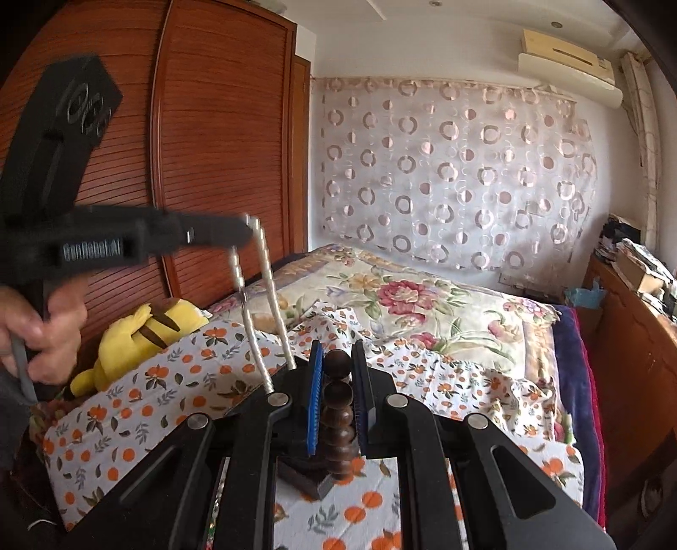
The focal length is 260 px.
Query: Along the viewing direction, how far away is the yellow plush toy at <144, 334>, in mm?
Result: 525 millimetres
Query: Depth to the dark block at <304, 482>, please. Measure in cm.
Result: 18.0 centimetres
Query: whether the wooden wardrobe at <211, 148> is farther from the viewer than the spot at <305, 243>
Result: No
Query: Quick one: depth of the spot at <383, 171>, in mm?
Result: 1899 millimetres
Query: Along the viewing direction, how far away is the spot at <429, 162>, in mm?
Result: 1696 millimetres
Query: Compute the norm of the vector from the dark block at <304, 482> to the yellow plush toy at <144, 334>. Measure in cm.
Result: 58.0 centimetres
